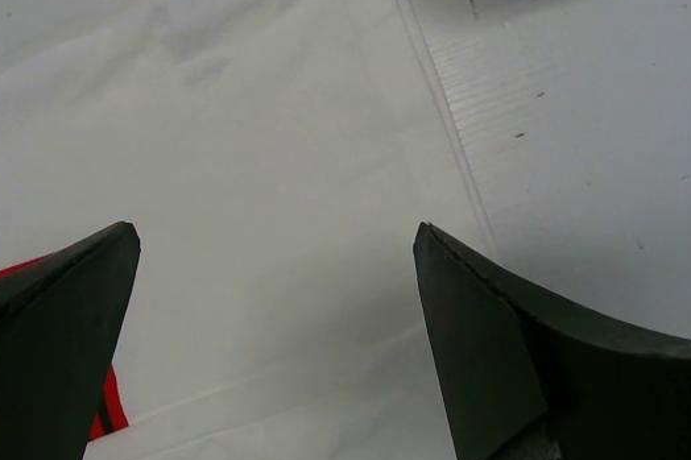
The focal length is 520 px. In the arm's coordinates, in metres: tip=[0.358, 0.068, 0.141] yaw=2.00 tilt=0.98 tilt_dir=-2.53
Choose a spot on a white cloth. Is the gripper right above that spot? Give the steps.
White cloth: at (248, 116)
Going straight down, the gripper lands at: (348, 227)
Offset right in the picture ~ -0.055 m
Offset up in the picture ~ 0.060 m
Picture right, in the arm's axes = (cos(yaw), sin(yaw)) = (cos(2.00), sin(2.00)) = (-0.416, 0.909)
Picture up, in the arm's axes = (-sin(yaw), cos(yaw)) = (-0.909, -0.416)
Move = offset right * picture right + offset up * picture up = -0.055 * (-0.416, 0.909) + 0.060 * (-0.909, -0.416) = (-0.032, -0.075) m
Target = tip + move = (0.358, 0.068) + (-0.032, -0.075) = (0.326, -0.007) m
Length of the move = sqrt((-0.032)**2 + (-0.075)**2) = 0.082 m
Lined up (within 0.02 m)? 0.082 >= 0.02, so no
